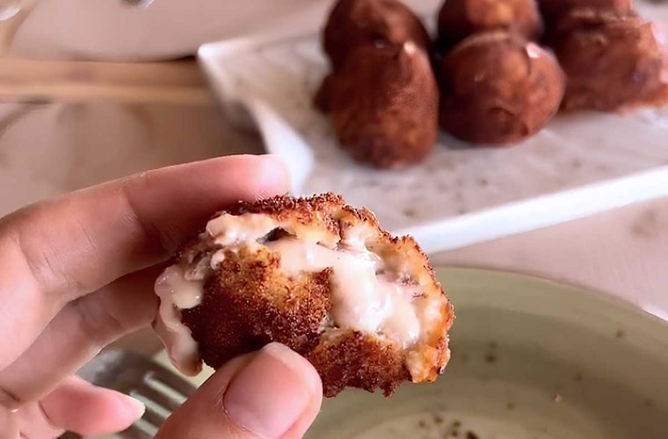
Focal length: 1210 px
From the lens, the fried croquette seen at (307, 293) is about 0.221 metres away.
The span of the fried croquette seen at (307, 293) along its longest direction is 0.054 metres.
